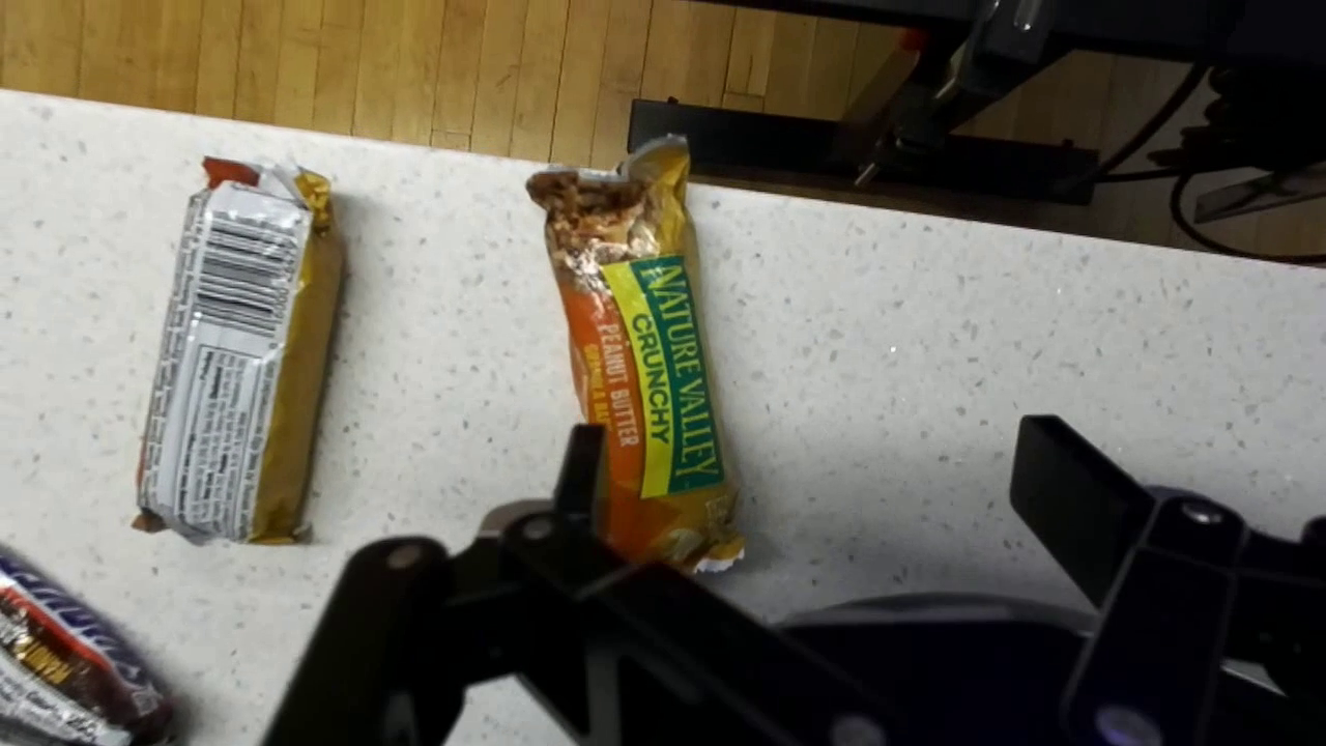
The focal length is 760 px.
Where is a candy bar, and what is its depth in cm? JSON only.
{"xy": [62, 658], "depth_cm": 23.3}
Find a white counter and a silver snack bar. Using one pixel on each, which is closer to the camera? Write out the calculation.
White counter: pixel (435, 332), depth: about 23.8 cm
Silver snack bar: pixel (223, 383), depth: about 21.5 cm
Compare the depths: 21.5 < 23.8
Closer to the camera: silver snack bar
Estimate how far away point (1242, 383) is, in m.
0.23
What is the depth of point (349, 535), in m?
0.24
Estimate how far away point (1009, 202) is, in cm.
103.4
